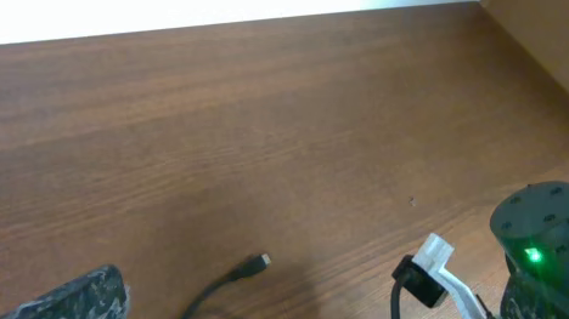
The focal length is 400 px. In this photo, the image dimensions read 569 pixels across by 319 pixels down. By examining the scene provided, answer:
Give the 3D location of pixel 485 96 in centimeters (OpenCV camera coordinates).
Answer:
(37.0, -11.6, 69.1)

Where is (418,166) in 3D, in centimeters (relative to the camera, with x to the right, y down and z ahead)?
(19.1, 1.0, 54.4)

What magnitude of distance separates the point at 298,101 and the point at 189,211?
223 mm

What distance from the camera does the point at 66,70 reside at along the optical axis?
0.48m

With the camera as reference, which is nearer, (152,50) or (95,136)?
(95,136)

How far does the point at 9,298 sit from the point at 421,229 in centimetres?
42.0

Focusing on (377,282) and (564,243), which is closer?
(564,243)

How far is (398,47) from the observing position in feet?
2.28

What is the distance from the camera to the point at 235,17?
23.81 inches

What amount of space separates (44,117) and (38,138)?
2.9 centimetres

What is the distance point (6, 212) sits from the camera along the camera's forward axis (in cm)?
37.6

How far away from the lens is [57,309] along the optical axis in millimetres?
75

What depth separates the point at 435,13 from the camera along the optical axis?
80.7 centimetres

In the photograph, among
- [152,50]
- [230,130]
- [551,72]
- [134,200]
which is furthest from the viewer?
[551,72]

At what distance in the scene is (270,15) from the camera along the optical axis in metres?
0.64

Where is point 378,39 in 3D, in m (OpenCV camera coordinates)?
(0.170, -0.217, 0.693)

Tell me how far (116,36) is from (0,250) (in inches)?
11.48

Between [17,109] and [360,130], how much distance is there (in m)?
0.40

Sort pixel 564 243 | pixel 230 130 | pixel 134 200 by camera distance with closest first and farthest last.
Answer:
pixel 564 243
pixel 134 200
pixel 230 130

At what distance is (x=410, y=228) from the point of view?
1.580ft

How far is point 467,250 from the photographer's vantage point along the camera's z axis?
48.7cm

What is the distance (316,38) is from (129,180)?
37.8cm

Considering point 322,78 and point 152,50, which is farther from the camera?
point 322,78
